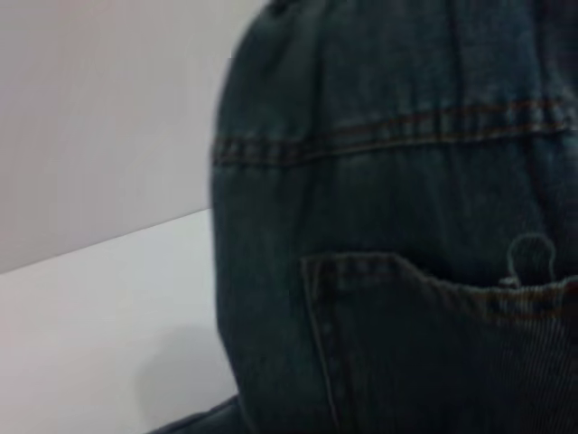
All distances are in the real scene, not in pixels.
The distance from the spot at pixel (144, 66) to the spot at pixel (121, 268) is 16.5 centimetres.
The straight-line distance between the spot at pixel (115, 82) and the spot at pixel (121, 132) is 4.0 centimetres.
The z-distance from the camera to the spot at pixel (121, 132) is 45.1 centimetres.
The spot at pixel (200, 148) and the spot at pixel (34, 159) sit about 16.7 centimetres from each other.
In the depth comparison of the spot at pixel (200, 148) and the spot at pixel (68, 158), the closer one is the spot at pixel (68, 158).
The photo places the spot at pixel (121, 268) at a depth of 42.4 centimetres.
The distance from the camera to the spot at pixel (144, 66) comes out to 45.2 centimetres.
